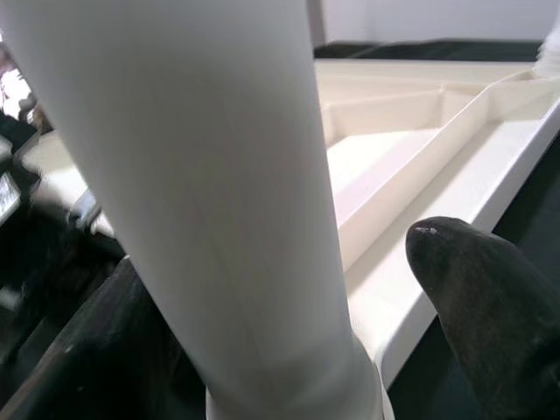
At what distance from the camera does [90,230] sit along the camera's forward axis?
159 millimetres

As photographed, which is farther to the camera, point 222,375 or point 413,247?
point 413,247

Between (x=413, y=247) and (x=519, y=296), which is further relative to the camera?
(x=413, y=247)

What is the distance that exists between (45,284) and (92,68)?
14.2cm

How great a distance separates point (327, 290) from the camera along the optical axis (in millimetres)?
62

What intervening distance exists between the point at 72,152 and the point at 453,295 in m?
0.078

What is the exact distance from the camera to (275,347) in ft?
0.201

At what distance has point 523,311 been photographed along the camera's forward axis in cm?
6.0

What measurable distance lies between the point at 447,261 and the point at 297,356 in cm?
4.2

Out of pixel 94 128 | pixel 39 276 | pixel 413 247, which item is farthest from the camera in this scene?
pixel 39 276

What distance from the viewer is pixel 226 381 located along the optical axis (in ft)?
0.219

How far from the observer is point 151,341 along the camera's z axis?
6.2cm

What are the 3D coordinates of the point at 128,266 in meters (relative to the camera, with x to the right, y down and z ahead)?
(-0.030, 0.012, 0.070)

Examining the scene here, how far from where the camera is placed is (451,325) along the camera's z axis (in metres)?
0.077

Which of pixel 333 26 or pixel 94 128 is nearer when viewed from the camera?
pixel 94 128

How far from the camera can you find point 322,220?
5.7 cm

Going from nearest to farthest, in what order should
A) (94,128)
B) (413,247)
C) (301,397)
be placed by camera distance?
(94,128)
(301,397)
(413,247)

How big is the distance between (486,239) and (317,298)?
42 millimetres

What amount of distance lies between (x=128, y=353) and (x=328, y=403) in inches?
1.60

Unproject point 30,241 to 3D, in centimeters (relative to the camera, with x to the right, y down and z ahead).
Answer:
(-10.5, 1.4, 14.8)

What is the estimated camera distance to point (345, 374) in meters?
0.073

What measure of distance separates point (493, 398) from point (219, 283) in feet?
0.191

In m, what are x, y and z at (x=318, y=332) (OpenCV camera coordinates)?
(0.007, 0.022, 0.063)
